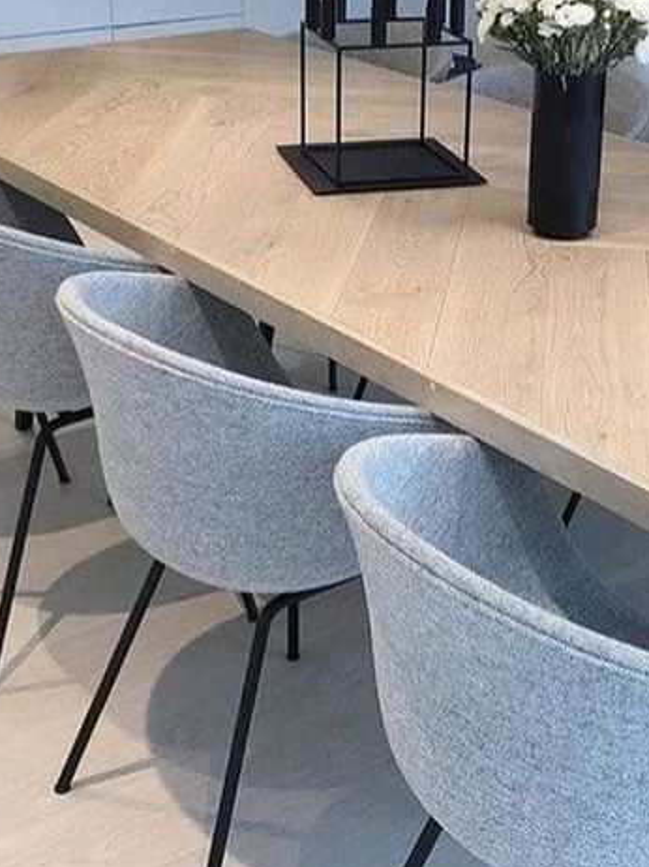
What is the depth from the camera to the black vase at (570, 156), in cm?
217.0
